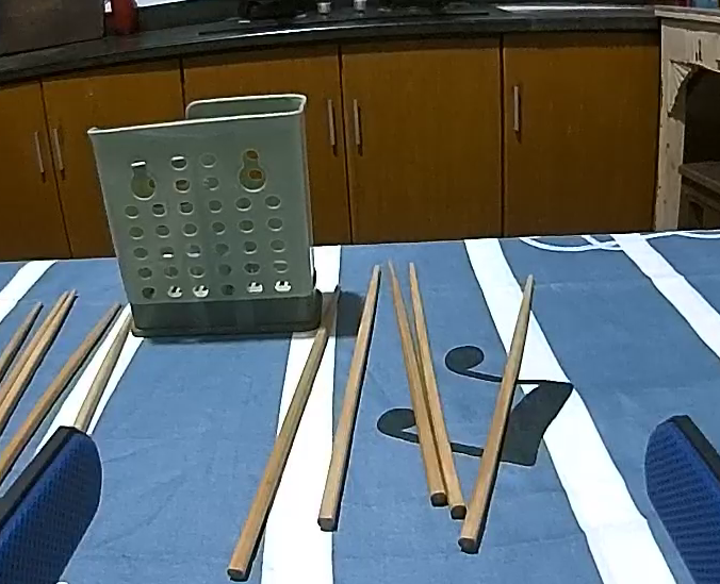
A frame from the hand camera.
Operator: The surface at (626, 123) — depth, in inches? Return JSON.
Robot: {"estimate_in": 59.5}
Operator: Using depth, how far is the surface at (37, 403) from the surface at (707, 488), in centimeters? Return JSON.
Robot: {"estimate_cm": 36.1}
